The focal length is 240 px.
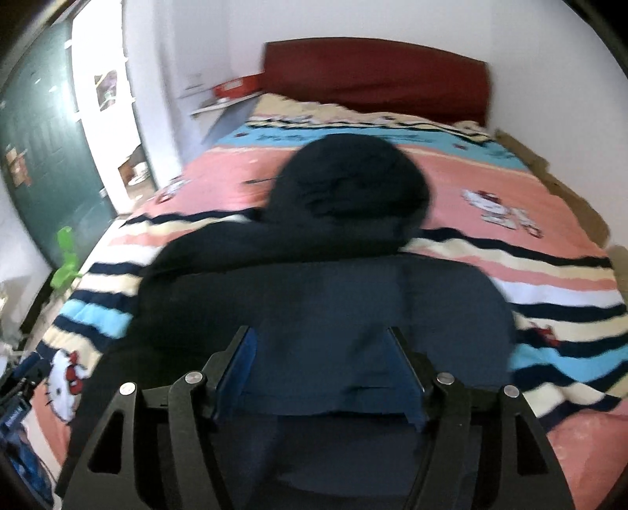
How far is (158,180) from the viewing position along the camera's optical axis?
1.183 meters

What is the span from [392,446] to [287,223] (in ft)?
1.116

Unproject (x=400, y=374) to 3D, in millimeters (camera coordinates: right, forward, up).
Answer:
(32, 83, -41)

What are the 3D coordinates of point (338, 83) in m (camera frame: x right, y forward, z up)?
(0.114, 1.134, 1.093)

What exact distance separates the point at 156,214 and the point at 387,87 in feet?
4.484

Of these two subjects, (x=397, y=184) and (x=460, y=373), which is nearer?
(x=460, y=373)

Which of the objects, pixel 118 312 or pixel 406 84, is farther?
pixel 406 84

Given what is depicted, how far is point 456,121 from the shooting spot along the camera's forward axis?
113.2cm

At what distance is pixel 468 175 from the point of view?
69.0 cm

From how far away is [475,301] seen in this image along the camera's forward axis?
8.07 inches

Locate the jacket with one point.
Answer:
(334, 283)

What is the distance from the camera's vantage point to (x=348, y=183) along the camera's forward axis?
478 millimetres

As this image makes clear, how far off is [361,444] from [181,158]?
144.3 centimetres

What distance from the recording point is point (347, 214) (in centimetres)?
45.1

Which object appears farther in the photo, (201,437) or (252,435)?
(252,435)

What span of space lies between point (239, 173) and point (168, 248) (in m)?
0.442

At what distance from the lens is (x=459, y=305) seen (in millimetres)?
202

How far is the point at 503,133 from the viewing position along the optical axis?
93.6 cm
